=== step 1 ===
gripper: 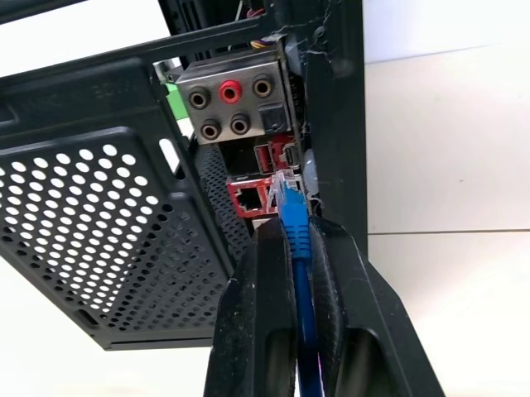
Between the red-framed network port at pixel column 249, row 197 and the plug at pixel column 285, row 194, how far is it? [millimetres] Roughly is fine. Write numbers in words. thirty-eight millimetres
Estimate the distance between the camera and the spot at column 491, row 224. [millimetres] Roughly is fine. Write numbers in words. two hundred thirty-two millimetres
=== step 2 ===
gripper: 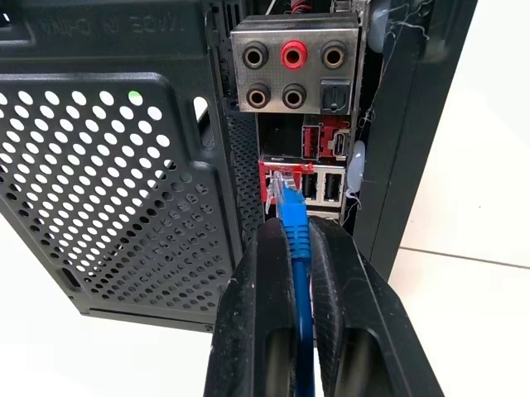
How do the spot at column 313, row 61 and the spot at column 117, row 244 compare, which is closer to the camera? the spot at column 313, row 61
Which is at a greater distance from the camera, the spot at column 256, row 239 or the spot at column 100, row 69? the spot at column 100, row 69
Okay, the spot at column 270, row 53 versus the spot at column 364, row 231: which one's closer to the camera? the spot at column 270, row 53
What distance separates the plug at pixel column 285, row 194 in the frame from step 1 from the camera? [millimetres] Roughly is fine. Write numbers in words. one hundred six millimetres
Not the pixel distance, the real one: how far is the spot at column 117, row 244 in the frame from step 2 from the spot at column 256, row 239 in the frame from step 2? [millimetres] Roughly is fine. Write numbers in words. one hundred fourteen millimetres
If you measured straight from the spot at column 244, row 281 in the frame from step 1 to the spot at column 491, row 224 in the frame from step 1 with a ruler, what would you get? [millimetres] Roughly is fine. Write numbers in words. two hundred thirty-seven millimetres
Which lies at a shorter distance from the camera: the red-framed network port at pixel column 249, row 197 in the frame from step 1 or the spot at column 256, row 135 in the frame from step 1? the spot at column 256, row 135 in the frame from step 1
